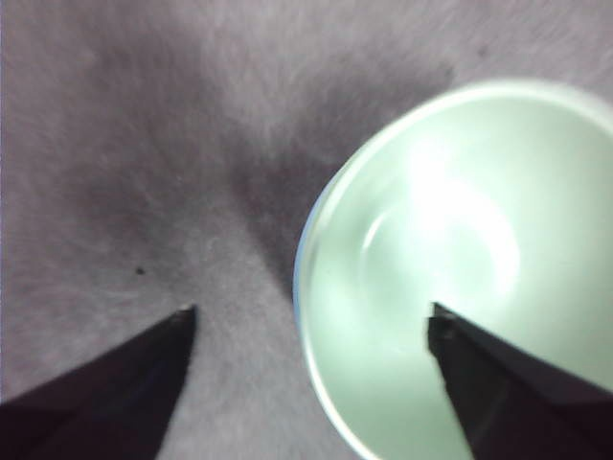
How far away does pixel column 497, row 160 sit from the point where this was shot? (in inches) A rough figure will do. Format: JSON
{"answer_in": 8}
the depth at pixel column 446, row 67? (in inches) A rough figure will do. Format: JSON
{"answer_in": 10}
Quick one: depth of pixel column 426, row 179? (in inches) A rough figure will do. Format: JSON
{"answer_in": 9}
